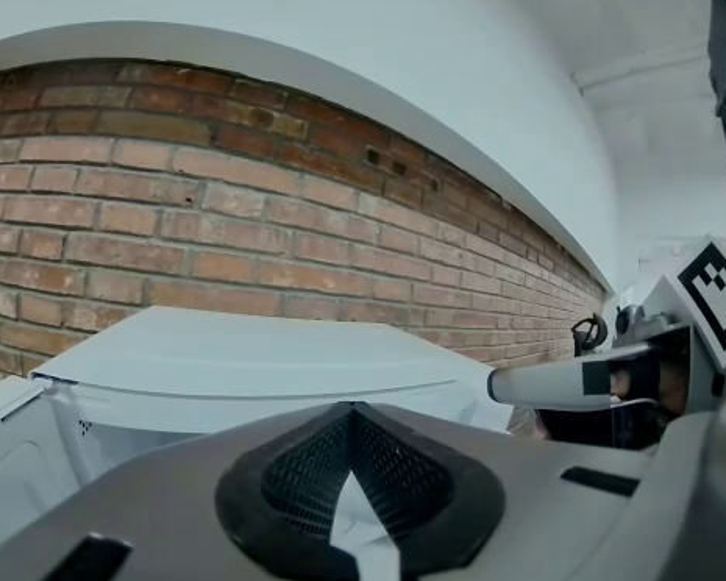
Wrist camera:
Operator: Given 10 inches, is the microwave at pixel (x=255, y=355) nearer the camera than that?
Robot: yes
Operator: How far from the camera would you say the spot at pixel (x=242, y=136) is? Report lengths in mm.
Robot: ~358 millimetres
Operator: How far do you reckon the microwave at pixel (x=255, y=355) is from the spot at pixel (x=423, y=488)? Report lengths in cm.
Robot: ~18.9 centimetres
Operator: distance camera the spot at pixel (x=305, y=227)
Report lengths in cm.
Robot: ~43.7 centimetres
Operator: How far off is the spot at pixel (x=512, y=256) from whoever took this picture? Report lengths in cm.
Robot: ~81.8 centimetres
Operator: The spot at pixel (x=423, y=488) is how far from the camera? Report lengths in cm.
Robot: ~6.2 centimetres
